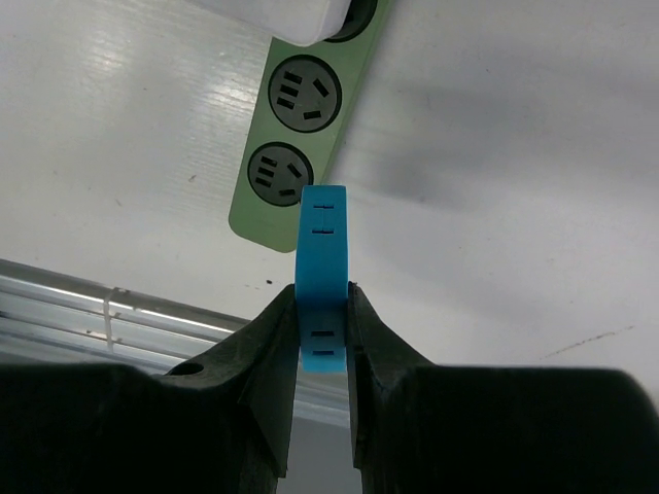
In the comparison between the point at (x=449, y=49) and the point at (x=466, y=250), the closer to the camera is the point at (x=449, y=49).
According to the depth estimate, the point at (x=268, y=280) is 30 cm from the camera.
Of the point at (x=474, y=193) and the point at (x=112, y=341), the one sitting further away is the point at (x=112, y=341).
